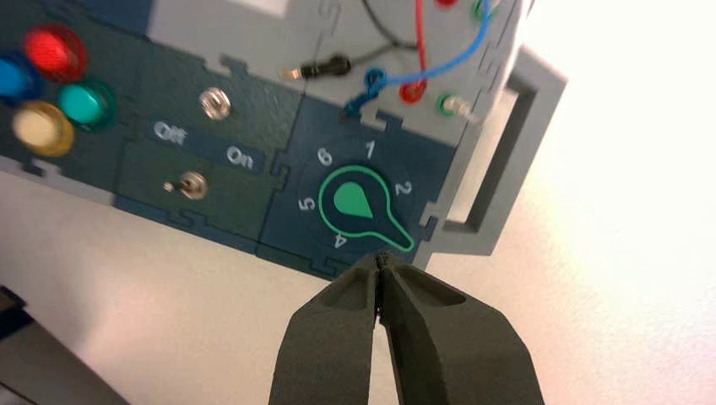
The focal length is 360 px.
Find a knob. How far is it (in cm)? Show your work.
Location: (43, 130)
Edges: (27, 146), (61, 112)
Size in pixels = sqrt((61 - 27)^2 + (146 - 112)^2) = 48 px
Real size: about 2.9 cm
Distance = focal length * real size / size in pixels = 360 * 2.9 / 48 = 21.8 cm
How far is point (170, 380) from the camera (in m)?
0.364
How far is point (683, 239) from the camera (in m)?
0.321
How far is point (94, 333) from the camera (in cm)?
35.6
